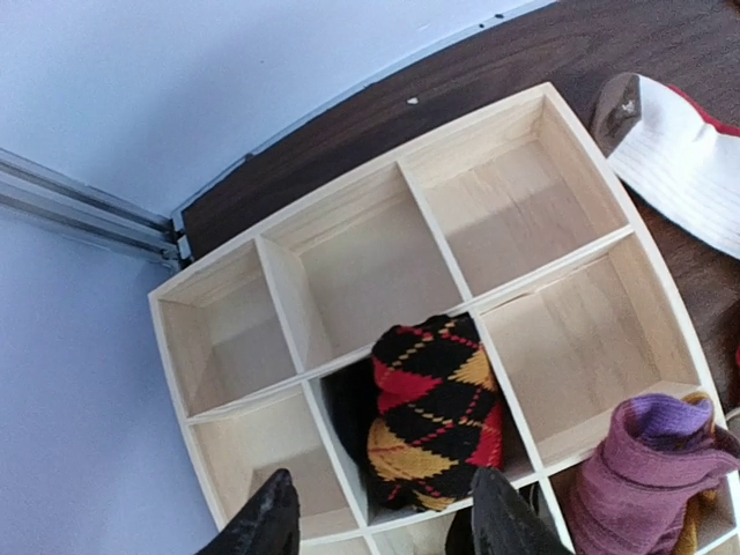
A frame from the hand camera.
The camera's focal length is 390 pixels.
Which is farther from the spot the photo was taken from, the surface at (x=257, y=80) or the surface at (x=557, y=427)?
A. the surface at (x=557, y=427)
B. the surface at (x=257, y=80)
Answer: B.
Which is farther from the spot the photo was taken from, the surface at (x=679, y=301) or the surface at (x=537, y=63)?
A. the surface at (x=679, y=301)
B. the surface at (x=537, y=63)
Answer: B.
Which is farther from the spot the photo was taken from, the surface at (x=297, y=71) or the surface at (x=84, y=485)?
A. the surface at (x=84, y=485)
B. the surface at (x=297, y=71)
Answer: B.
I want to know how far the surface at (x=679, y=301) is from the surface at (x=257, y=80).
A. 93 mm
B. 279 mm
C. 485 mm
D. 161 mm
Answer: B.
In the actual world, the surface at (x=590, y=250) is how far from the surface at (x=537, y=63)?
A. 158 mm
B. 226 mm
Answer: A.
